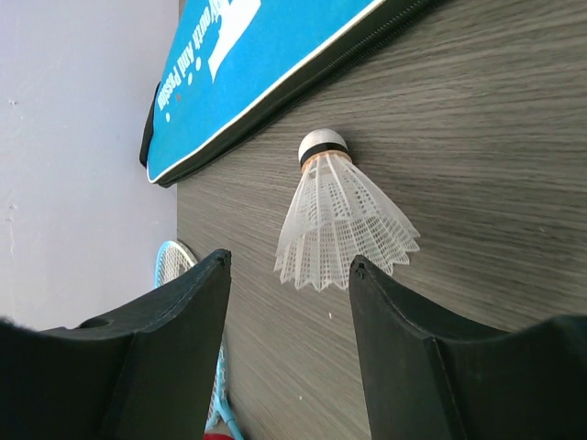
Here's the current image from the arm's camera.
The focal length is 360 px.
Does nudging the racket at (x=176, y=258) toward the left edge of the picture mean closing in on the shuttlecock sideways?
No.
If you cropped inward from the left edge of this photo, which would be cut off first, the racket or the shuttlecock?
The racket.
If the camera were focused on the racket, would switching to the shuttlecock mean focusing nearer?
Yes.
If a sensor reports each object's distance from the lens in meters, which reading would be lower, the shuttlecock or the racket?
The shuttlecock.
